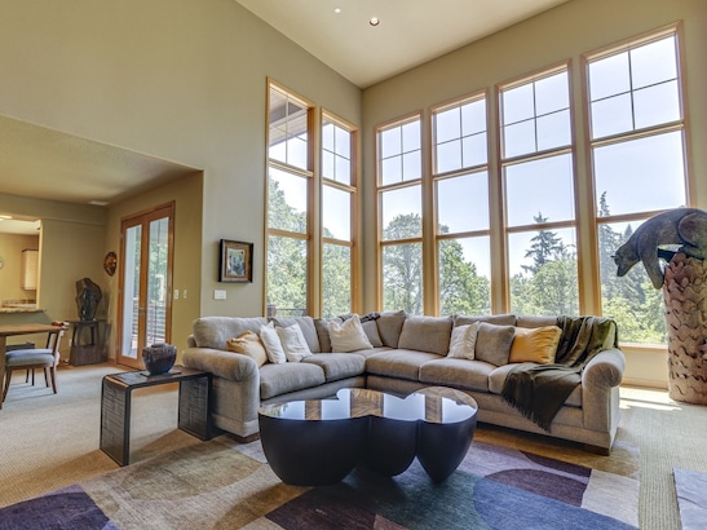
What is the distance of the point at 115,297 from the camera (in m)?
6.30

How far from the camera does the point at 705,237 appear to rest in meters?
3.90

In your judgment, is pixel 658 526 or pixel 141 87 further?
pixel 141 87

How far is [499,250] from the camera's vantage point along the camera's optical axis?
5.74 m

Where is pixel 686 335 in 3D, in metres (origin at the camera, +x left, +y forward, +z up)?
(-3.36, 3.93, -0.71)

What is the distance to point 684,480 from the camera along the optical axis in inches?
90.5

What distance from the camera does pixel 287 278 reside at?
588cm

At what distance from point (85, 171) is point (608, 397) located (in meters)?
5.82

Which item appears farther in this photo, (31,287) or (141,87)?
(31,287)

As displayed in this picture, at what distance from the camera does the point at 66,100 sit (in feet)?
12.1

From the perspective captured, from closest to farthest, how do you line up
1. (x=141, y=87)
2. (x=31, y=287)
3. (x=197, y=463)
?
(x=197, y=463)
(x=141, y=87)
(x=31, y=287)

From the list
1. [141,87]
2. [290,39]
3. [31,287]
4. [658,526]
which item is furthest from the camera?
[31,287]

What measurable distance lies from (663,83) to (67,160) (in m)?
7.08

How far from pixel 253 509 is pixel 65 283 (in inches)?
241

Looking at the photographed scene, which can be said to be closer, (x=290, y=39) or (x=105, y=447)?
(x=105, y=447)

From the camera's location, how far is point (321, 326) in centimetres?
449

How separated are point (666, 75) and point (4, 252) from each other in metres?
12.4

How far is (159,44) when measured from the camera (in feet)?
14.6

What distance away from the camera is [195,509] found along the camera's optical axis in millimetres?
1993

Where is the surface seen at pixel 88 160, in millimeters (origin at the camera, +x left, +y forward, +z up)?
(2994, 4402, 1174)

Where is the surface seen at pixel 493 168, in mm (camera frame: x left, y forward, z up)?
(-2095, 5876, 1443)

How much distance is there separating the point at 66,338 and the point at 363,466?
6152 millimetres

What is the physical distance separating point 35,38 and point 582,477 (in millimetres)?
5551
